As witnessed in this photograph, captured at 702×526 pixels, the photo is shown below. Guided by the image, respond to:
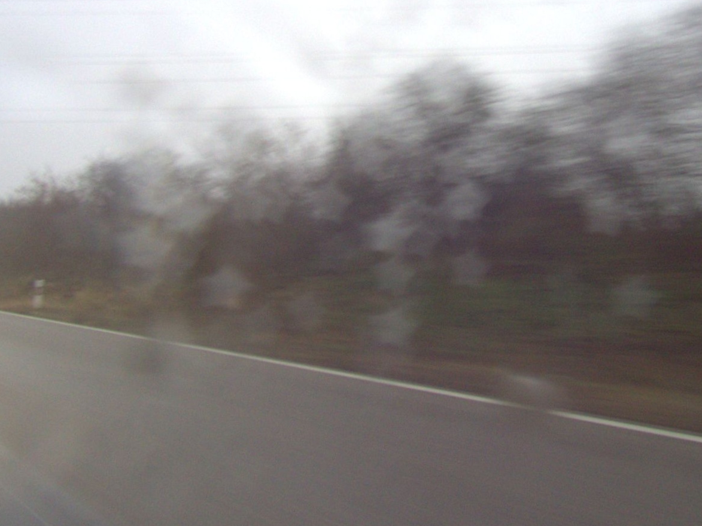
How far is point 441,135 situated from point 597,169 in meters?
3.78

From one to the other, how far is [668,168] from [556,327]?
10.6ft

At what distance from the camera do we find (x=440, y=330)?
10754 mm

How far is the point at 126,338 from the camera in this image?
496 inches

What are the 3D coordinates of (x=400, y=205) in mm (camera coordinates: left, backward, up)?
(-1168, -13759, 1304)

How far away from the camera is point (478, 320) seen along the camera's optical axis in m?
10.2

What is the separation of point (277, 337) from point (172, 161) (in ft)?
52.8

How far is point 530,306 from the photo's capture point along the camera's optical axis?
9.87 m

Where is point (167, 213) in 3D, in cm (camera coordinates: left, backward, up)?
(677, -2348, 181)

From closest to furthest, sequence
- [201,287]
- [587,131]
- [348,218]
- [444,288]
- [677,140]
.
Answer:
[677,140] → [587,131] → [444,288] → [348,218] → [201,287]

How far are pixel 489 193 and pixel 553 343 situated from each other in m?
5.93

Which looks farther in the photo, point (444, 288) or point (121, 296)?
point (121, 296)

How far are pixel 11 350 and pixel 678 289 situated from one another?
11242 mm

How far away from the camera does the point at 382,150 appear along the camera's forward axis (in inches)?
590

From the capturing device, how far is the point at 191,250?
68.5 feet

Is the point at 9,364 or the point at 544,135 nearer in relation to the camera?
the point at 9,364

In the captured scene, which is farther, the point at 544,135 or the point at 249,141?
the point at 249,141

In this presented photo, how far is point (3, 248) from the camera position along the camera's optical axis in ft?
124

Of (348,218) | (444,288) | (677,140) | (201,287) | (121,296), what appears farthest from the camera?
(121,296)

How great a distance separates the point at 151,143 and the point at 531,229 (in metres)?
19.3

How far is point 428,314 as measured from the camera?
11268 millimetres

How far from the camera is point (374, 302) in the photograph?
501 inches

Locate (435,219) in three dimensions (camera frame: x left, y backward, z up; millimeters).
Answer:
(-1889, -13126, 935)
